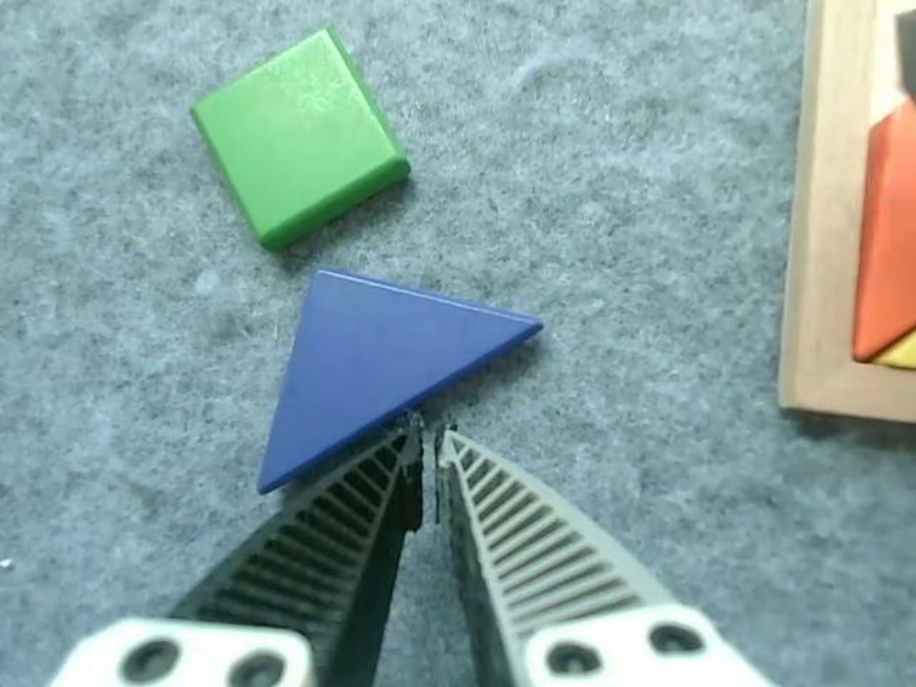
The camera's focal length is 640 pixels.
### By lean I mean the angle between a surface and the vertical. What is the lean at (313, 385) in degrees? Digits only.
89

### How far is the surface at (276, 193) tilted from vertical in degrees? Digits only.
89

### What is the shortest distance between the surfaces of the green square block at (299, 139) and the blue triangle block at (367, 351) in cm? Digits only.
0.9

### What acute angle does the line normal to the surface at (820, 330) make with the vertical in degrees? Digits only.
1

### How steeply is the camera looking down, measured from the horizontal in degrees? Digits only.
82

